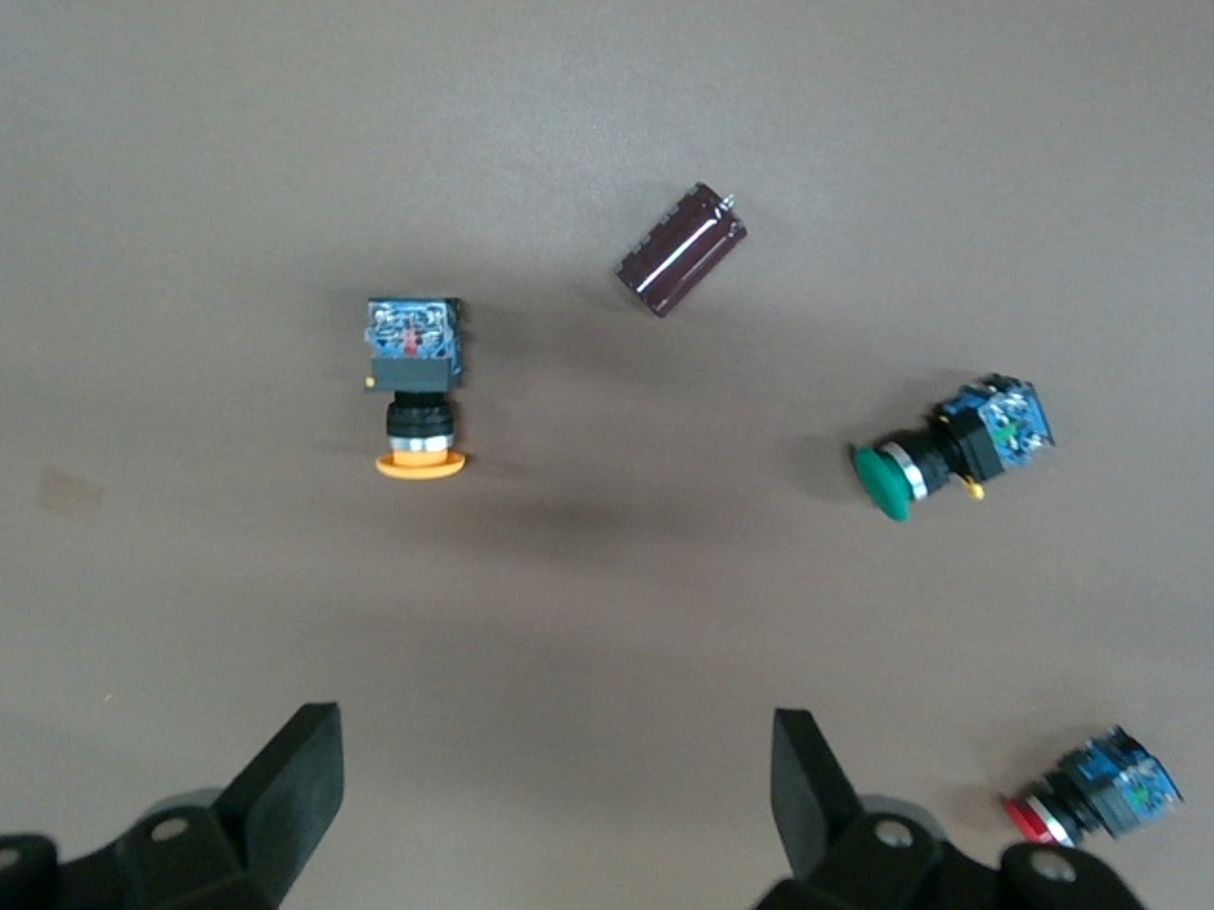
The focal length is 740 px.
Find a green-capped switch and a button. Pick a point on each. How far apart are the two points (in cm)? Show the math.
Green-capped switch: pixel (939, 450), depth: about 32.9 cm
Button: pixel (414, 389), depth: about 31.1 cm
Difference in the image plane: about 23.3 cm
Depth difference = 32.9 - 31.1 = 1.8 cm
Distance = sqrt(difference in the image plane^2 + depth difference^2) = sqrt(23.3^2 + 1.8^2) = 23.4 cm
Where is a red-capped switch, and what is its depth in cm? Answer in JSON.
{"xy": [1082, 799], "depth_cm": 39.1}
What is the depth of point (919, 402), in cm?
34.4
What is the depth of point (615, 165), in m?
0.313
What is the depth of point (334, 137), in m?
0.310
